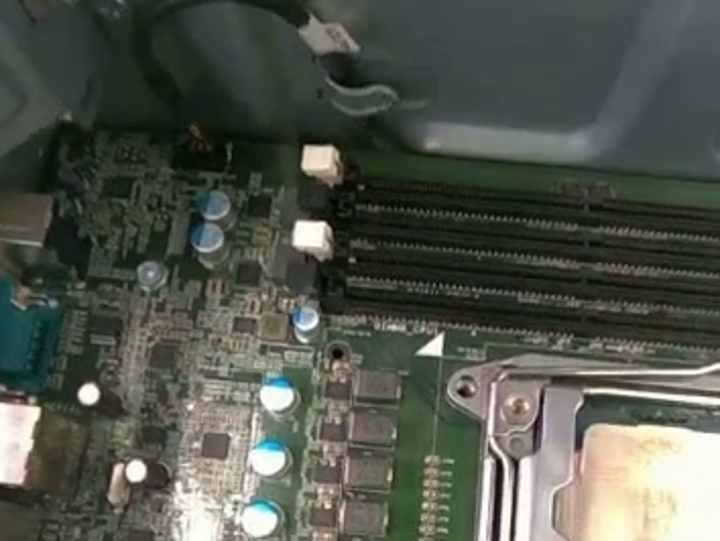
Q1. How far away does the spot at column 163, row 426 sit from the point where this was shot, in metres?
A1. About 0.196m

Q2. Now find how far the spot at column 253, row 184 is from the spot at column 147, row 456. Give it in metres.
A2. About 0.075m

Q3. what is distance of the spot at column 147, row 456 to the camera
Give it in metres.
A3. About 0.193m

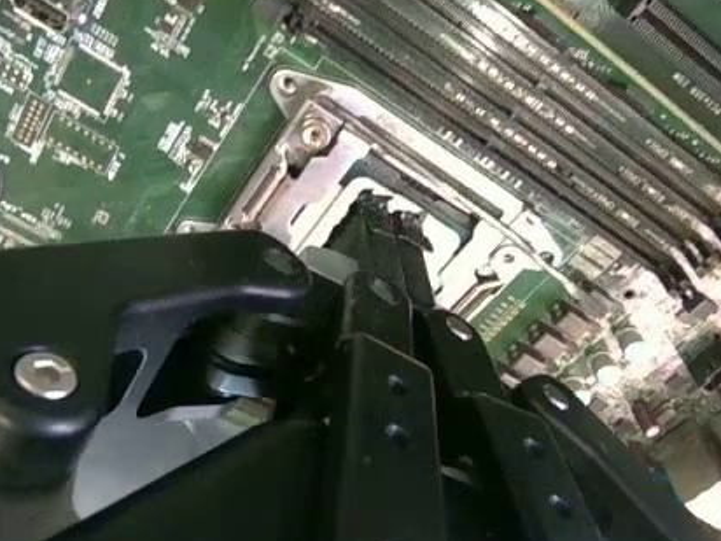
Q4. How far away does the spot at column 412, row 536 sit from the point where this was shot, in metres?
A4. About 0.068m

Q5. Now find how far the spot at column 606, row 373 is from the spot at column 104, row 210. Give it in metres.
A5. About 0.169m

Q6. what is distance of the spot at column 322, row 506 to the camera
Give it in metres.
A6. About 0.071m

